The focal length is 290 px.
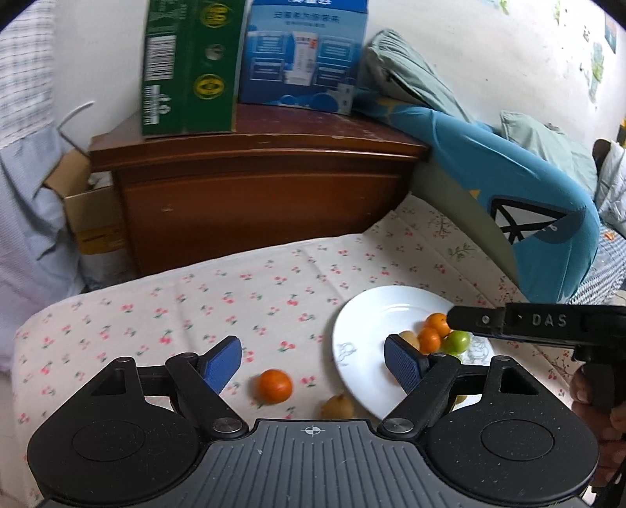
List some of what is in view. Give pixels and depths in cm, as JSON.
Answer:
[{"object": "brown wooden cabinet", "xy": [254, 188], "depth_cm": 38.3}, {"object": "brownish fruit", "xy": [337, 406], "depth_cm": 23.4}, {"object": "blue carton", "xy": [305, 59], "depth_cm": 47.1}, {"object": "cardboard box", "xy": [94, 219], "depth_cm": 41.7}, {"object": "green fruit", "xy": [459, 341], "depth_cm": 30.0}, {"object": "green carton", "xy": [188, 70], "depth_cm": 24.5}]

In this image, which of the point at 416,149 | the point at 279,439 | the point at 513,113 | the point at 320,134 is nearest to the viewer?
the point at 279,439

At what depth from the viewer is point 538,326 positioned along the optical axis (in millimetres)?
124

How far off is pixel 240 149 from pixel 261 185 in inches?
2.70

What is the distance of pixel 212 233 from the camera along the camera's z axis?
1.325ft

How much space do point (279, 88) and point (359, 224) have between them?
33.3 cm

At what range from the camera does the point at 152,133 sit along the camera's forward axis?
0.915 ft

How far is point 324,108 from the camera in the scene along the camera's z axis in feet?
1.758

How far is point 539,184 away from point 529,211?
1.48 inches

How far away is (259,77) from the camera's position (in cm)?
50.3

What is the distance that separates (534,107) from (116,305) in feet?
5.152

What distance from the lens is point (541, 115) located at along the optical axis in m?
0.913

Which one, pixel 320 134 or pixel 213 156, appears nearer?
pixel 213 156

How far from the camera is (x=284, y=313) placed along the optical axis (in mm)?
335

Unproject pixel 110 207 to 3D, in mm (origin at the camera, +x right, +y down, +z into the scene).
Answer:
(-363, -112, 421)

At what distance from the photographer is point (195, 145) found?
0.301 m

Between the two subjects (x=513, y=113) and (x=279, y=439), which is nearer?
(x=279, y=439)

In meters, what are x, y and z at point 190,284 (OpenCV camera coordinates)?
(-0.153, 0.018, 0.340)
